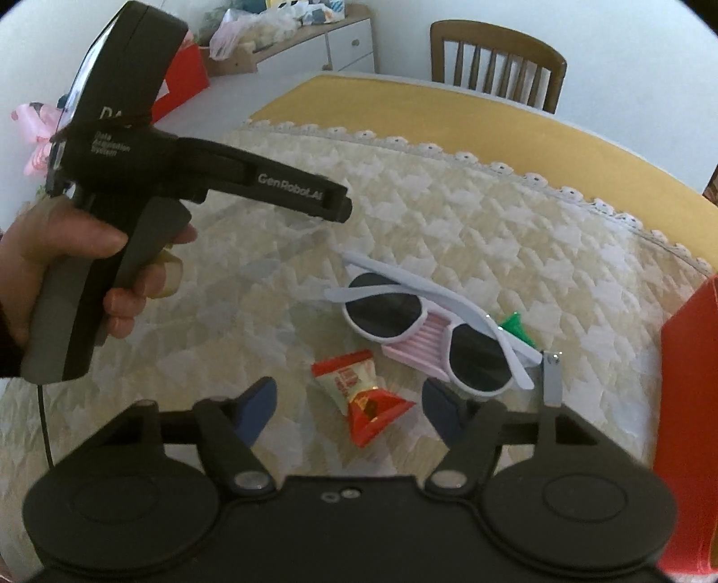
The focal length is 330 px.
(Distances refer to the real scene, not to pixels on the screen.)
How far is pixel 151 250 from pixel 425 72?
44.44 inches

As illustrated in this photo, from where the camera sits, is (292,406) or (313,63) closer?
(292,406)

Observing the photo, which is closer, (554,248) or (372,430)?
(372,430)

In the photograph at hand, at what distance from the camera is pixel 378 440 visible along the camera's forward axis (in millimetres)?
159

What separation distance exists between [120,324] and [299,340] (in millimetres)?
104

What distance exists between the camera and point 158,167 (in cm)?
11.0

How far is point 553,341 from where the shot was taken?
0.579 feet

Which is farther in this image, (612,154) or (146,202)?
(612,154)

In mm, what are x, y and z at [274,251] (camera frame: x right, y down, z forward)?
(-56, -40, 236)

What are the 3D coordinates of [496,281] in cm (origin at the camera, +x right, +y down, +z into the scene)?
(9.5, -1.6, 20.3)

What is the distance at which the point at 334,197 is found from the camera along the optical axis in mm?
157

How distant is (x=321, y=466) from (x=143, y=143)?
0.168 metres

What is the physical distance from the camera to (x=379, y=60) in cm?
93.5

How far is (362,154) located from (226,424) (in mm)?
280

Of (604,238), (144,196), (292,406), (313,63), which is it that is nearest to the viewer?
(144,196)

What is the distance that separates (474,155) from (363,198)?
0.408 ft

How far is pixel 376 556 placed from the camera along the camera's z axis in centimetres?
3.9

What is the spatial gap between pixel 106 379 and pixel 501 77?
44.14 inches

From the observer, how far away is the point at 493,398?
16.4 cm

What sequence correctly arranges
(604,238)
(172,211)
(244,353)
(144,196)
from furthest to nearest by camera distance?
(604,238)
(244,353)
(172,211)
(144,196)

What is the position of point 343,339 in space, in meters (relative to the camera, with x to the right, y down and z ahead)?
(-0.005, 0.019, 0.192)

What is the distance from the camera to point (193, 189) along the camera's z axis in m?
0.129

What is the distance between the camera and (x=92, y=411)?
17.7 cm
